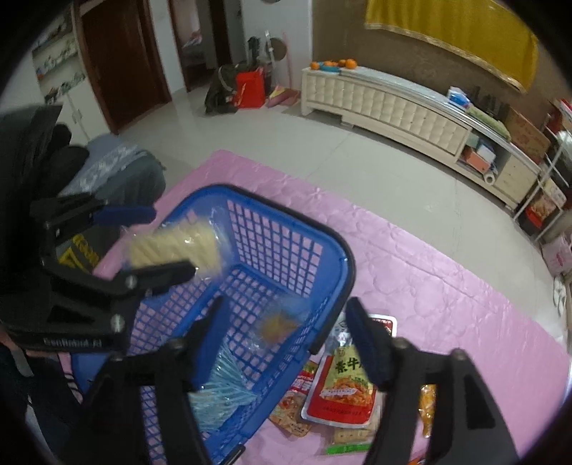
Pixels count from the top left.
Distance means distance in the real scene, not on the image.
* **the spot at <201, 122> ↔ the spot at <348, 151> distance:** 119.0 centimeters.
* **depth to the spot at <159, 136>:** 144.3 centimeters.
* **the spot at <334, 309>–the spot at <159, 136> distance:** 194.4 centimeters.
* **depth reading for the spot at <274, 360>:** 23.1 centimeters.
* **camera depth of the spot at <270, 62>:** 135.1 centimeters.
